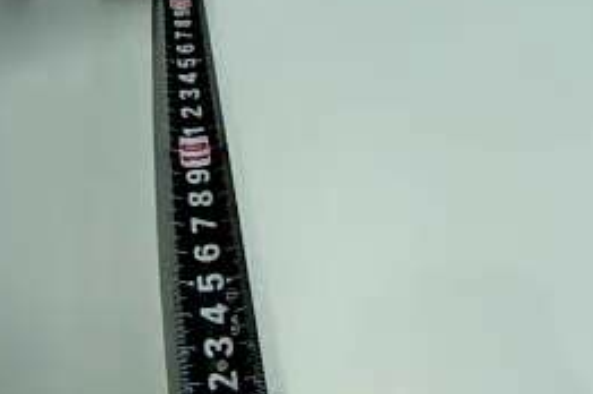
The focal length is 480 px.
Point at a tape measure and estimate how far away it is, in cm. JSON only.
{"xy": [220, 390], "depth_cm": 11.6}
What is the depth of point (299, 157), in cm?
18.4
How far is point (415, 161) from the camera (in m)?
0.182
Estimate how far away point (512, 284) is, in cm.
15.1
